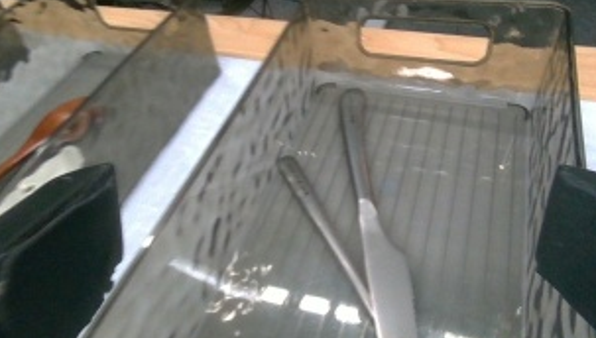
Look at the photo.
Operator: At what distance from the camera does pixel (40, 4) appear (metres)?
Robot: The depth is 0.349 m.
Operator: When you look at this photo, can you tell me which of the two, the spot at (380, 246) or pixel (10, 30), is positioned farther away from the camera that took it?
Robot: The farther one is pixel (10, 30).
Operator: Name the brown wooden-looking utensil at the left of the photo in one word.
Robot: Spoon
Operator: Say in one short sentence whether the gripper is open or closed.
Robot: The gripper is open.
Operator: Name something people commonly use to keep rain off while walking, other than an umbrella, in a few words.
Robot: A hooded raincoat
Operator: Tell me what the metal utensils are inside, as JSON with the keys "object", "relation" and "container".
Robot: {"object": "metal utensils", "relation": "in", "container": "clear grey plastic basket"}
